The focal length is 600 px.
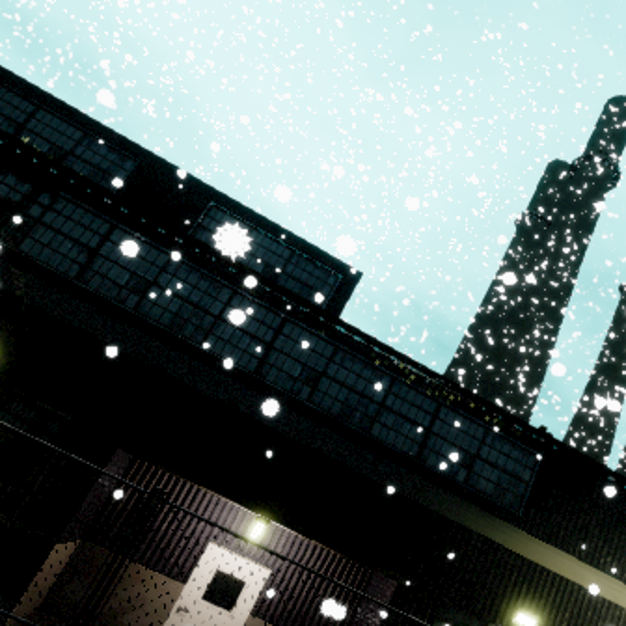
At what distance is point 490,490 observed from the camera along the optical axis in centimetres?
1254

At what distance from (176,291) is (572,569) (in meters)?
10.5

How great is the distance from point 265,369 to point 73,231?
4655mm

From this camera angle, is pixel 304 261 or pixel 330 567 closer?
pixel 330 567

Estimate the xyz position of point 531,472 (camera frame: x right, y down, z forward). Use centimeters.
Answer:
(505, 368, 1280)

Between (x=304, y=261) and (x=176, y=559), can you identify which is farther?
(x=304, y=261)

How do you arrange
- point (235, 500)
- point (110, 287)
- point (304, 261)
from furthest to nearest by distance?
point (304, 261)
point (110, 287)
point (235, 500)

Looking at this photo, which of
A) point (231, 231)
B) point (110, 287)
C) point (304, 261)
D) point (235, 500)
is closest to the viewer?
point (231, 231)

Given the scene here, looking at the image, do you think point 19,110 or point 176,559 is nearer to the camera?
point 176,559

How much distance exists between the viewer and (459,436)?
42.1 ft

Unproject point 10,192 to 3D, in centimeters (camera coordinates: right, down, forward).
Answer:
(-575, -227, 1322)

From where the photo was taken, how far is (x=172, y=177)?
17.0 m

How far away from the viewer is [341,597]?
13229 millimetres

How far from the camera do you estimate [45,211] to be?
13194 millimetres

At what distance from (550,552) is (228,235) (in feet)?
39.8

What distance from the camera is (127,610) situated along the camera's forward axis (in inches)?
500

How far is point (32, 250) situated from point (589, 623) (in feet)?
45.6

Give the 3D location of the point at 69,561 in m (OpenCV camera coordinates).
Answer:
(-4.83, 5.15, 12.89)

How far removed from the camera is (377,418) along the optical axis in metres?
12.7

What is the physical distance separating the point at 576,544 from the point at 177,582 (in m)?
8.76

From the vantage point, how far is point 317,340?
516 inches

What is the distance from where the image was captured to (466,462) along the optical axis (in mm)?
12674

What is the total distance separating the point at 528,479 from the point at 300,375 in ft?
18.6
